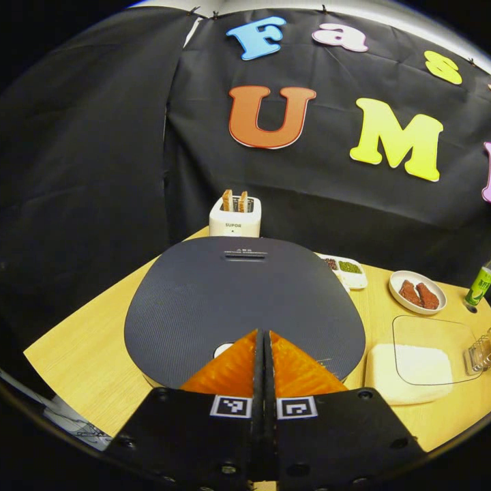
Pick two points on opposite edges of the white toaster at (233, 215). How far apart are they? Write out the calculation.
True size ≈ 11.8 cm
Edge pixels: (209, 215), (260, 216)
Apparent size = √((260 - 209)² + (216 - 215)²) = 51 px
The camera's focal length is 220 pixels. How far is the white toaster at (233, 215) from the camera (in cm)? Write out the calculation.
Depth = focal length × true size / apparent size = 220 × 11.8 / 51 = 50.9 cm
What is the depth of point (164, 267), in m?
0.204
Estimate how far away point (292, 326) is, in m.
0.164
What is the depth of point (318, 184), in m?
0.675
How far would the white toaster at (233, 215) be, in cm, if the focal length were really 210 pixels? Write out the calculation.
Depth = focal length × true size / apparent size = 210 × 11.8 / 51 = 48.6 cm
